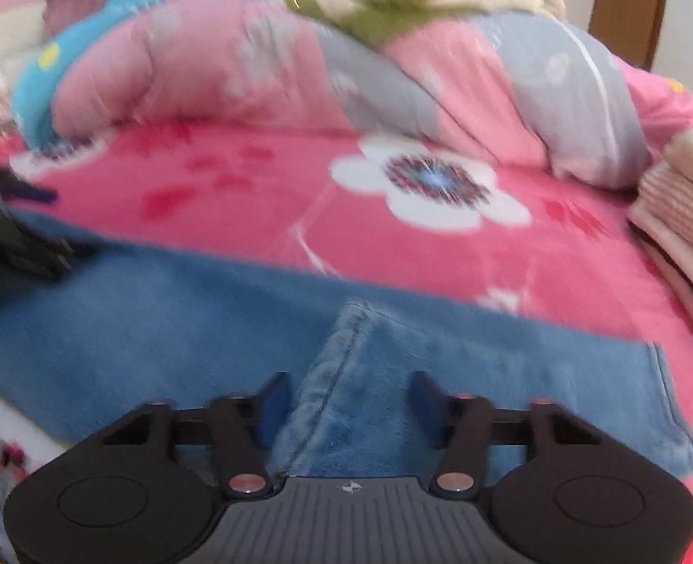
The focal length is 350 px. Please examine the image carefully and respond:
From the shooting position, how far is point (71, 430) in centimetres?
13.9

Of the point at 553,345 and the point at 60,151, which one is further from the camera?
the point at 60,151

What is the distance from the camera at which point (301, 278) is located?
0.233m

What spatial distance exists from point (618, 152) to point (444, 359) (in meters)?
0.515

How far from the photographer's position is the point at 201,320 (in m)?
0.201

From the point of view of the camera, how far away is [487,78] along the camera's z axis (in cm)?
39.6

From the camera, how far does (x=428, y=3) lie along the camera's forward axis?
0.353 metres

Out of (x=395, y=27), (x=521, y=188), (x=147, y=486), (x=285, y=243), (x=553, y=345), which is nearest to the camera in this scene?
(x=147, y=486)

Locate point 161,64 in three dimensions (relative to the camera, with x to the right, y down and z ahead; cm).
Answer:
(-28.3, -33.7, 42.1)

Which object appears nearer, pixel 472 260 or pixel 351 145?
pixel 472 260

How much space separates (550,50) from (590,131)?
136mm

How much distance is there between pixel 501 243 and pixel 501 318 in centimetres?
11.7

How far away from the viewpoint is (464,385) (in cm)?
19.1

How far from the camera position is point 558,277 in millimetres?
297

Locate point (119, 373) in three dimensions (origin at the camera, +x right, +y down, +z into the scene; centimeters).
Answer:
(-12.8, 5.0, 16.8)

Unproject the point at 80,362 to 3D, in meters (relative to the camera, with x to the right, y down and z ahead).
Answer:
(-0.162, 0.047, 0.169)

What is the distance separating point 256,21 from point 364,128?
24.1cm

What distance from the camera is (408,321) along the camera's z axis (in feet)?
0.733

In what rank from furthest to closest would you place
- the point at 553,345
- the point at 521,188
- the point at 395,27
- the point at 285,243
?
the point at 521,188 > the point at 395,27 > the point at 285,243 > the point at 553,345

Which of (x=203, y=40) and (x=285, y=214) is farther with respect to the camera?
(x=203, y=40)

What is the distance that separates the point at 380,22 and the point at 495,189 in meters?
0.275

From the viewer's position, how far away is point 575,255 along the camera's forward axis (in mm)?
338

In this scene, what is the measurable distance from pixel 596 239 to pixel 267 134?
0.479m
